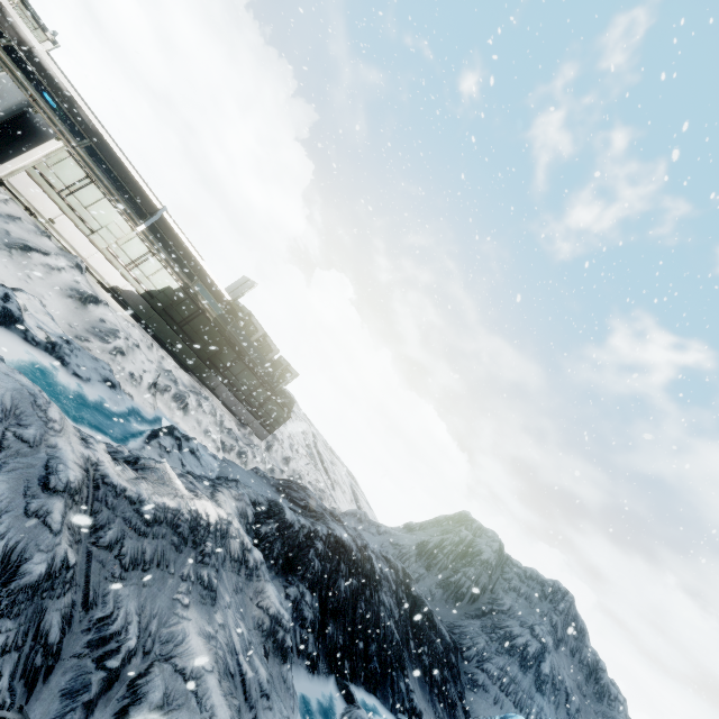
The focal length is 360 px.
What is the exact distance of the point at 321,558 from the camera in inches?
506

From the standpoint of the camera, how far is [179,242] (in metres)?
20.2

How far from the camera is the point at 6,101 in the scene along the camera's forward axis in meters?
13.2

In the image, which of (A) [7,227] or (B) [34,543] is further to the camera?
(A) [7,227]

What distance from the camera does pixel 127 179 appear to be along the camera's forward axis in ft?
58.7

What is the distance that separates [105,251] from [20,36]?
870 cm

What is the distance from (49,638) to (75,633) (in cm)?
45

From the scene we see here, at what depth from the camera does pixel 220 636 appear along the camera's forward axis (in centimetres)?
624

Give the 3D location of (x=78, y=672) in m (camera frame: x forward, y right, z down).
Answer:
(3.96, -3.10, 3.44)

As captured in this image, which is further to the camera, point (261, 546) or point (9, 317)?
point (261, 546)

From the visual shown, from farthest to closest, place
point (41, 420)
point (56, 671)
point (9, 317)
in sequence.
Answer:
point (9, 317), point (41, 420), point (56, 671)

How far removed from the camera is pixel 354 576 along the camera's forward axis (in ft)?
47.2

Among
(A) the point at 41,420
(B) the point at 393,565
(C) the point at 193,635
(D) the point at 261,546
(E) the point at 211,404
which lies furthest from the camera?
(B) the point at 393,565

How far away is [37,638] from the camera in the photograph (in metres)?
3.67

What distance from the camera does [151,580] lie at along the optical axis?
17.5 ft

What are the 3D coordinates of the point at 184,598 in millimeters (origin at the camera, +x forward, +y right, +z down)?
(5688, -2764, 3777)

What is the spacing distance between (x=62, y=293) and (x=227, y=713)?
1374 cm

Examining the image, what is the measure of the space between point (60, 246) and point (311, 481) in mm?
26138

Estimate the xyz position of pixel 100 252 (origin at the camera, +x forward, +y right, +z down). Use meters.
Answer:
(16.44, -11.84, -4.91)

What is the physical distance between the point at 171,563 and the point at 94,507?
5.25ft

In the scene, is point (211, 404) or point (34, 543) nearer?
point (34, 543)

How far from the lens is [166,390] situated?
15562 mm

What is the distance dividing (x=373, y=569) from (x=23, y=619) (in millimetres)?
15295
